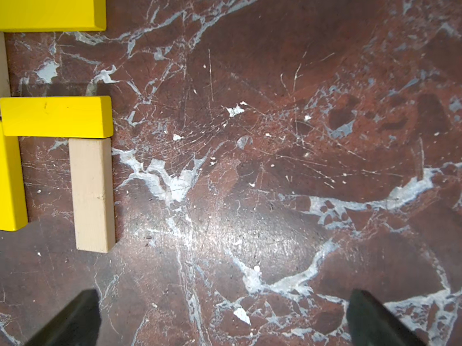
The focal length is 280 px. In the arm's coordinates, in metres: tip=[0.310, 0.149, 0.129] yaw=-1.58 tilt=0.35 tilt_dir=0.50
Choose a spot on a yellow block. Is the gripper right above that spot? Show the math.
Yellow block: pixel (48, 6)
Going straight down, the gripper lands at: (253, 185)
Gap right in the image ≈ -0.150 m
Gap up in the image ≈ 0.124 m
Image right, in the arm's axes = (cos(yaw), sin(yaw)) = (cos(-1.58), sin(-1.58)) = (-0.009, -1.000)
Image up, in the arm's axes = (-sin(yaw), cos(yaw)) = (1.000, -0.009)
Move = gap right × image right + gap up × image up = -0.150 × (-0.009, -1.000) + 0.124 × (1.000, -0.009) = (0.125, 0.149) m
New position = tip + move = (0.310, 0.149) + (0.125, 0.149) = (0.435, 0.298) m
Distance to move = √(0.125² + 0.149²) = 0.194 m
Lined up (within 0.02 m)? 0.194 ≥ 0.02, so no
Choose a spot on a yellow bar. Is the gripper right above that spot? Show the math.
Yellow bar: pixel (34, 116)
Going straight down, the gripper lands at: (253, 185)
Gap right in the image ≈ -0.173 m
Gap up in the image ≈ 0.048 m
Image right, in the arm's axes = (cos(yaw), sin(yaw)) = (cos(-1.58), sin(-1.58)) = (-0.009, -1.000)
Image up, in the arm's axes = (-sin(yaw), cos(yaw)) = (1.000, -0.009)
Move = gap right × image right + gap up × image up = -0.173 × (-0.009, -1.000) + 0.048 × (1.000, -0.009) = (0.050, 0.173) m
New position = tip + move = (0.310, 0.149) + (0.050, 0.173) = (0.360, 0.322) m
Distance to move = √(0.050² + 0.173²) = 0.180 m
Lined up (within 0.02 m)? 0.180 ≥ 0.02, so no
